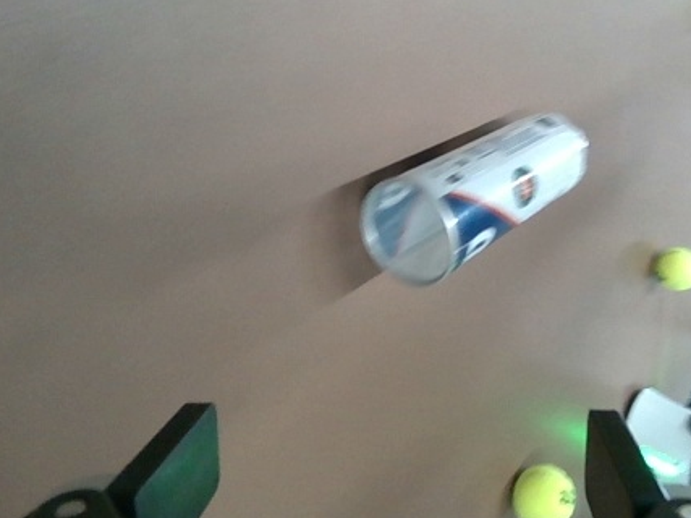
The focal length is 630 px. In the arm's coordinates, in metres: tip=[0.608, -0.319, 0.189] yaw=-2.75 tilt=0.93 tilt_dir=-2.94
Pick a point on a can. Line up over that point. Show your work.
Can: at (478, 198)
Spot straight below the gripper: (74, 290)
Error right in the picture ≈ 0.228 m
Error up in the picture ≈ 0.005 m
Picture right, in the arm's axes = (cos(yaw), sin(yaw)) = (cos(-2.75), sin(-2.75)) = (-0.924, -0.382)
Picture up, in the arm's axes = (-sin(yaw), cos(yaw)) = (0.382, -0.924)
Move = error right × picture right + error up × picture up = 0.228 × (-0.924, -0.382) + 0.005 × (0.382, -0.924) = (-0.209, -0.092) m
New position = tip + move = (0.608, -0.319) + (-0.209, -0.092) = (0.399, -0.411) m
Length of the move = √((-0.209)² + (-0.092)²) = 0.228 m
Lined up before the move (within 0.02 m)? 0.228 ≥ 0.02, so no
